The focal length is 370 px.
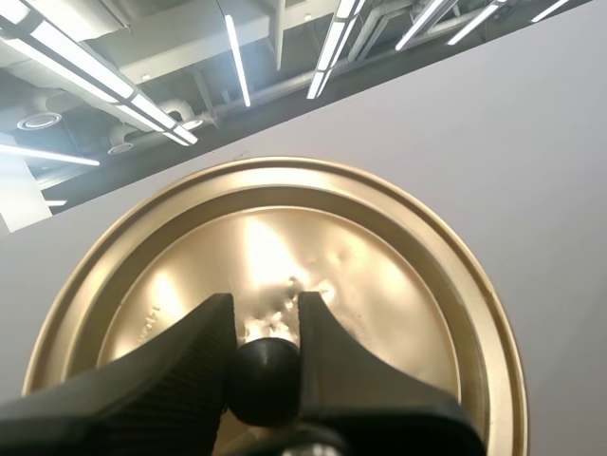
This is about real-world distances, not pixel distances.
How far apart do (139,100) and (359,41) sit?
2813mm

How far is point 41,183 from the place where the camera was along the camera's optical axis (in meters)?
4.04

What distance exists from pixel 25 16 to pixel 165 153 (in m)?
2.46

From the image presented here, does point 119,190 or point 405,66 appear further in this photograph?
point 405,66

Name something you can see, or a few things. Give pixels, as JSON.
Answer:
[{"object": "lid", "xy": [380, 275]}]

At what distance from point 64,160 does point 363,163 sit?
4.39 meters

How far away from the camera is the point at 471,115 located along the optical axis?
1.587 ft

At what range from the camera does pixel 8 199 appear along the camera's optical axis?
3.49 meters

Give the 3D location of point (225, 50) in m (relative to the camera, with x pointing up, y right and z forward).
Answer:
(1.737, -0.838, 3.619)

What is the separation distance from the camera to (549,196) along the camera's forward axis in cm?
50.6

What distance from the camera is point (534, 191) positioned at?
1.650ft

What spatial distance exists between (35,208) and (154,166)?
126.6 cm

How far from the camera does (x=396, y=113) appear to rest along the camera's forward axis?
0.47 m

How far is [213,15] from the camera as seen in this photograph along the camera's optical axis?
3076mm

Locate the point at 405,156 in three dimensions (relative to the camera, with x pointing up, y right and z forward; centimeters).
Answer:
(9.2, 12.4, 47.9)

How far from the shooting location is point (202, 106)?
13.591ft

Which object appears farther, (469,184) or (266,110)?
(266,110)

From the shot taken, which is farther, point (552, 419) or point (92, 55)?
point (92, 55)
